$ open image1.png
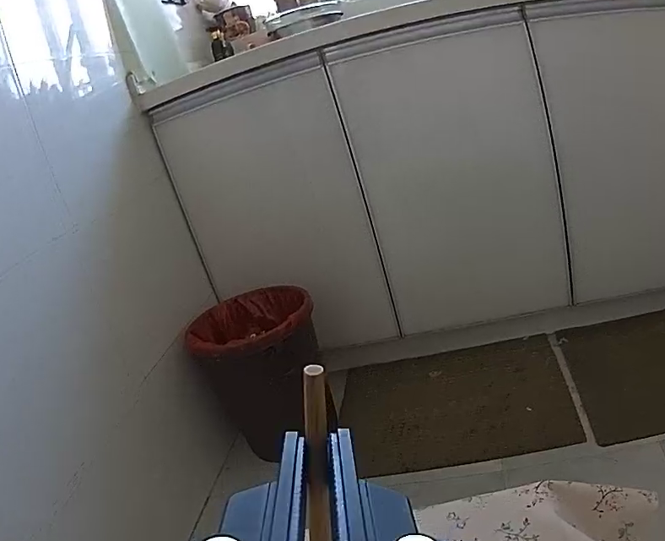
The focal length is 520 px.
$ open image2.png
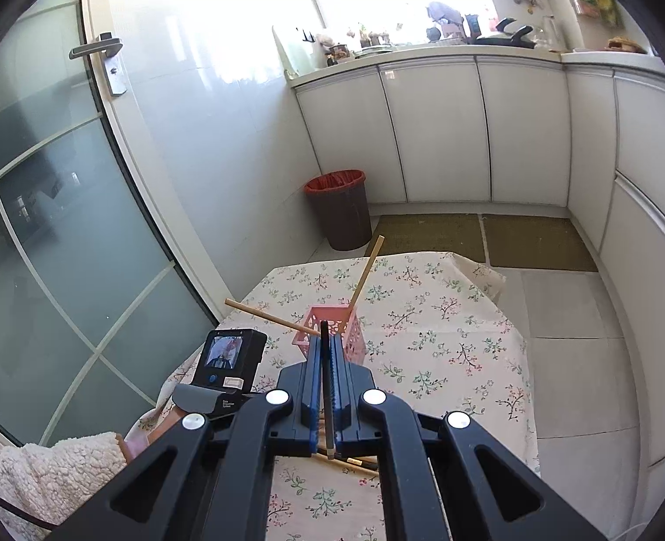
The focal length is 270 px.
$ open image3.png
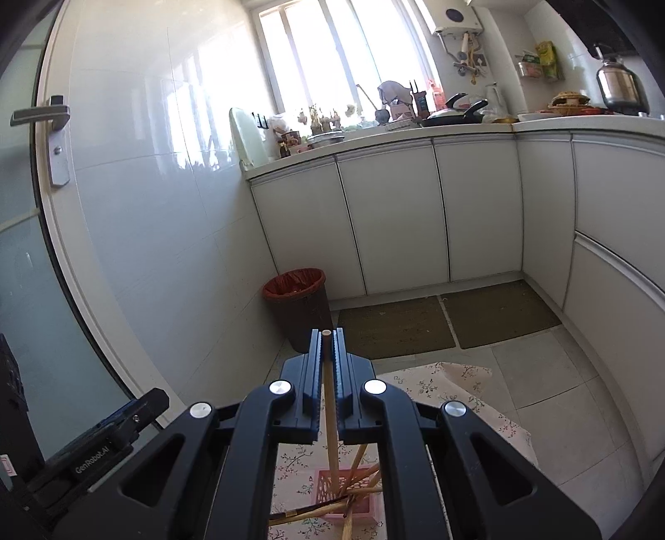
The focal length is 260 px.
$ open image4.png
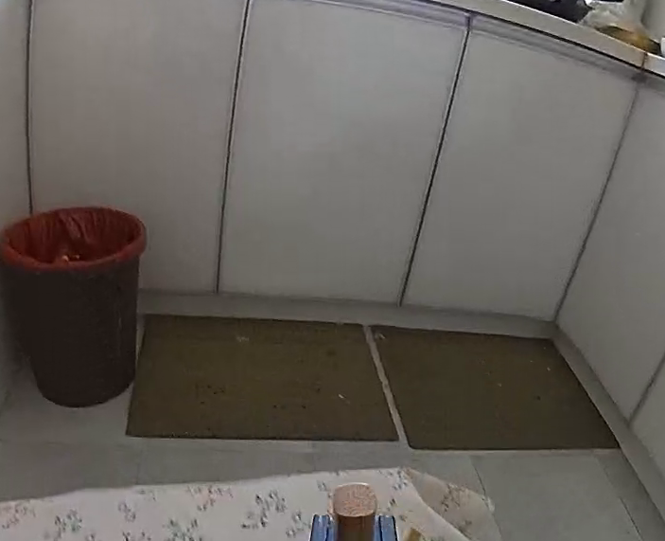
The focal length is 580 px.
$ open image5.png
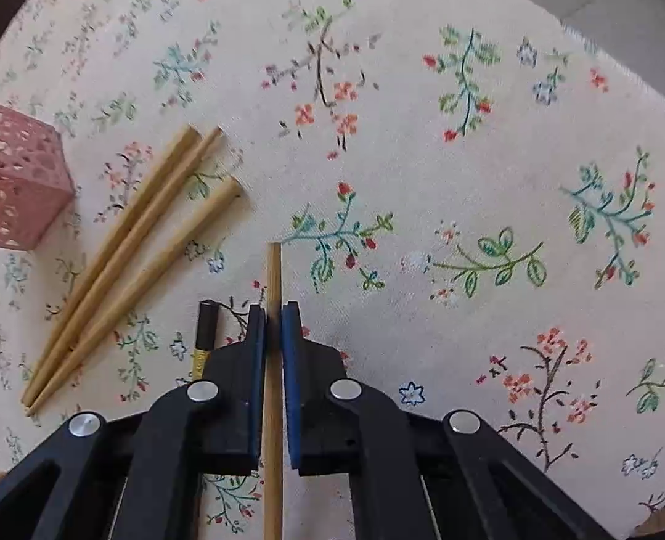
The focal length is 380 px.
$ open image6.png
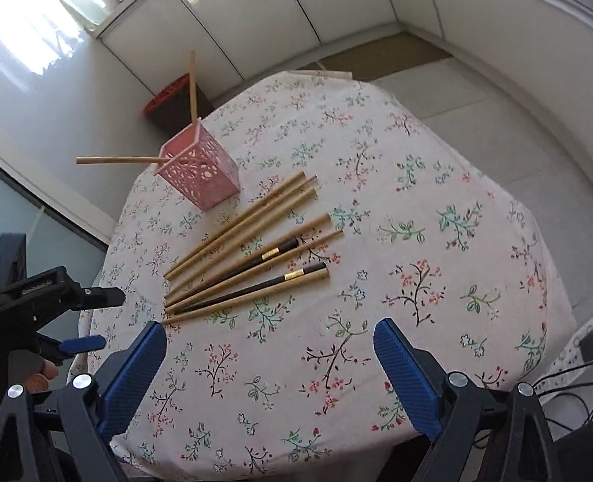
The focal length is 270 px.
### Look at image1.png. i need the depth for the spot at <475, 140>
Around 97.6 centimetres.

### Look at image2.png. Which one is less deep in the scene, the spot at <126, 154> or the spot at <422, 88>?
The spot at <126, 154>.

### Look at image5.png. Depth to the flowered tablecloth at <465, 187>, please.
Around 13.2 centimetres.

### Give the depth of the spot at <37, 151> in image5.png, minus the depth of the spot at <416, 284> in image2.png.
-33.5 centimetres.

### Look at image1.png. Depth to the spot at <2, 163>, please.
Around 63.7 centimetres.

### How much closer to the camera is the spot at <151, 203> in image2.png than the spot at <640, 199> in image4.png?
64.4 centimetres.

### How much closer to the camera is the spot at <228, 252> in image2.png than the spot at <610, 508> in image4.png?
14.4 centimetres.

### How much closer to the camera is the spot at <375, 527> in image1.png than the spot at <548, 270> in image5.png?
3.8 centimetres.

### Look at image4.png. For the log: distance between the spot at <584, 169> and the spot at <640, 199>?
Around 14.8 centimetres.

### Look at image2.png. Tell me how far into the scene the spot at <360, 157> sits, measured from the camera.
Around 115.1 centimetres.

